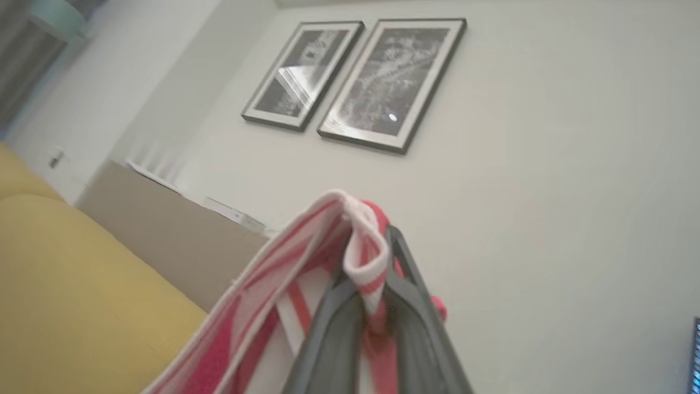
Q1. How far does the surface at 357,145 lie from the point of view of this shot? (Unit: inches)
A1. 47.3 inches

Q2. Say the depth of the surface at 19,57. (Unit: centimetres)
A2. 257.4 centimetres

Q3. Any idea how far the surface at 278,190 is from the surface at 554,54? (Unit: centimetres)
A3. 108.0 centimetres

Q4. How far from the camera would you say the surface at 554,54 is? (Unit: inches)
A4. 39.4 inches

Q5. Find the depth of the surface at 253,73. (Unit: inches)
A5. 70.8 inches

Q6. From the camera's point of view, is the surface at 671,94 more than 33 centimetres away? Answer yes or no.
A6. yes

